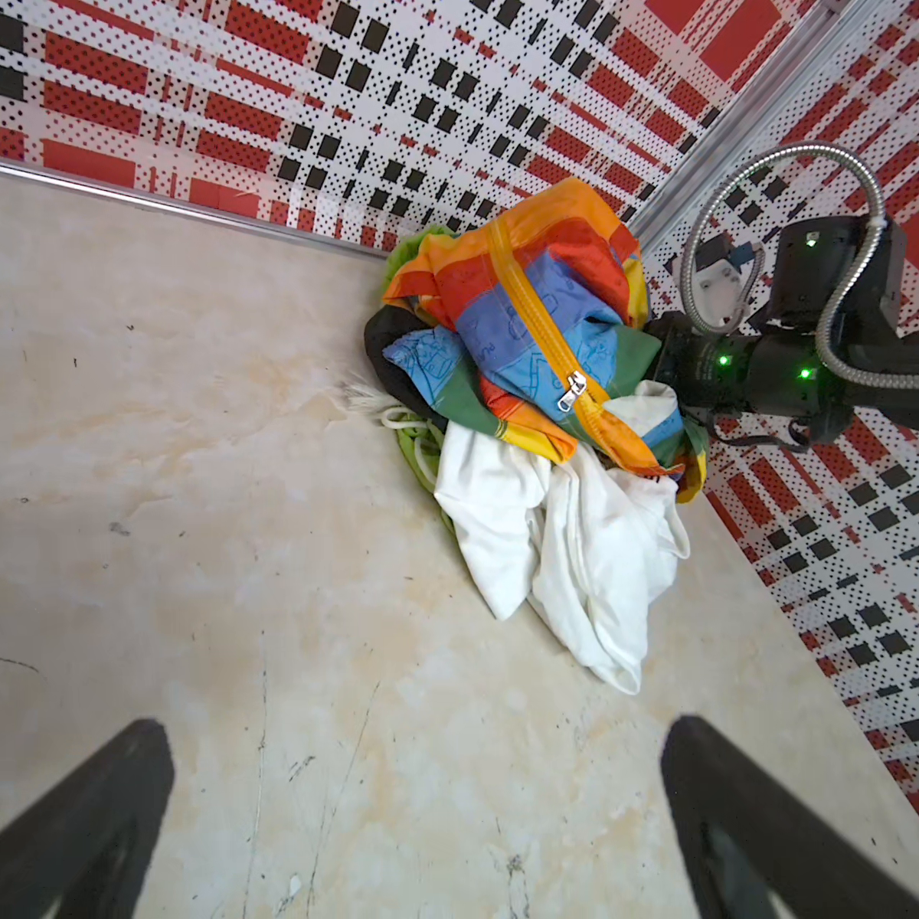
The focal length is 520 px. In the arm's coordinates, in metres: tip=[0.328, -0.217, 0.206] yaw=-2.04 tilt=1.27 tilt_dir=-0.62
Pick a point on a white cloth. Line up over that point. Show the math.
White cloth: at (571, 537)
Where the gripper would land: (197, 891)
Offset right in the picture ≈ 0.199 m
Offset up in the picture ≈ 0.192 m
Picture right, in the arm's axes = (cos(yaw), sin(yaw)) = (cos(-2.04), sin(-2.04)) = (-0.452, -0.892)
Picture up, in the arm's axes = (-sin(yaw), cos(yaw)) = (0.892, -0.452)
Move = offset right * picture right + offset up * picture up = 0.199 * (-0.452, -0.892) + 0.192 * (0.892, -0.452) = (0.081, -0.264) m
Target = tip + move = (0.328, -0.217) + (0.081, -0.264) = (0.409, -0.481) m
Length of the move = sqrt(0.081^2 + (-0.264)^2) = 0.276 m
Lined up before moving (within 0.02 m)? 0.276 >= 0.02, so no
